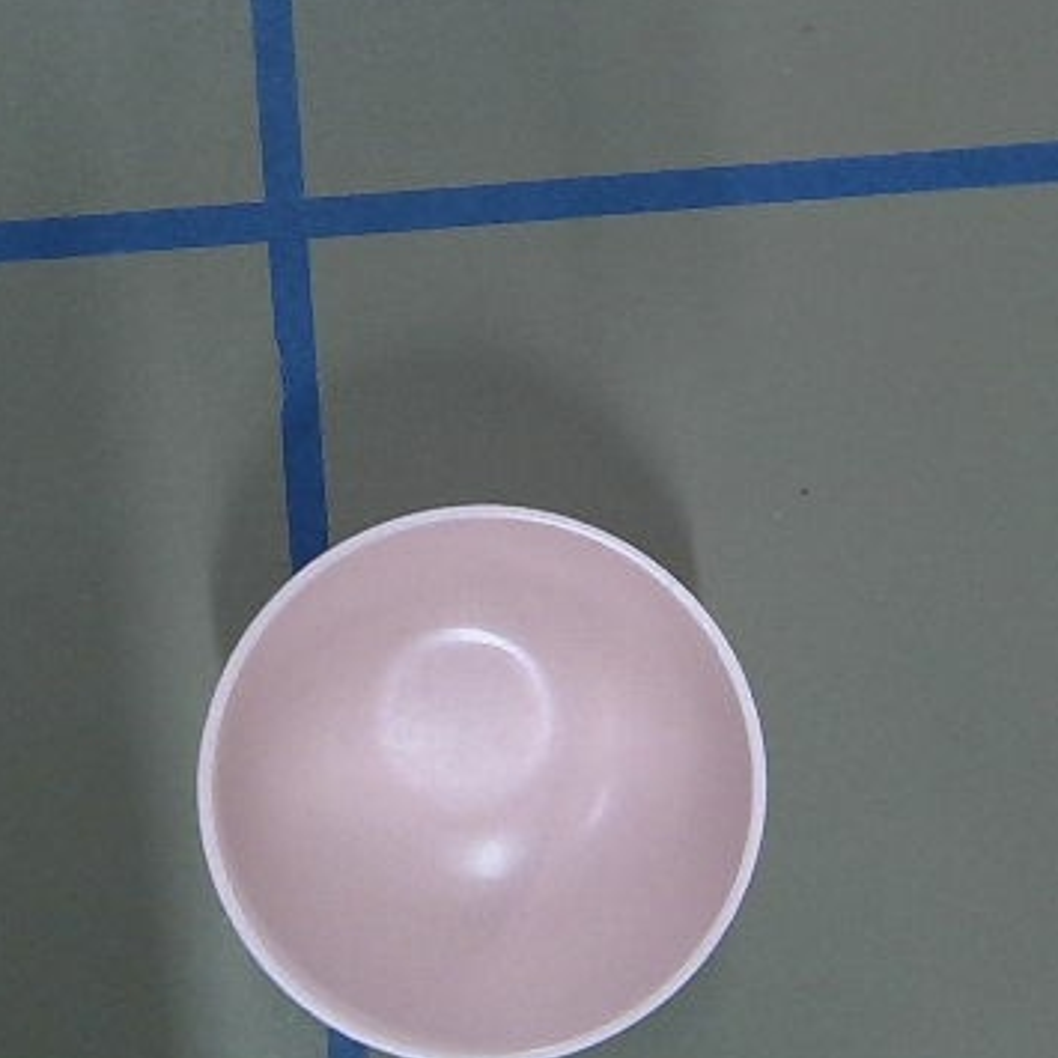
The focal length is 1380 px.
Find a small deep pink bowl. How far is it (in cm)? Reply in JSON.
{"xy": [487, 770], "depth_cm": 35.1}
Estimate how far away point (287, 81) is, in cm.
35.0
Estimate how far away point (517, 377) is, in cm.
35.5
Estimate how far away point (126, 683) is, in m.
0.355
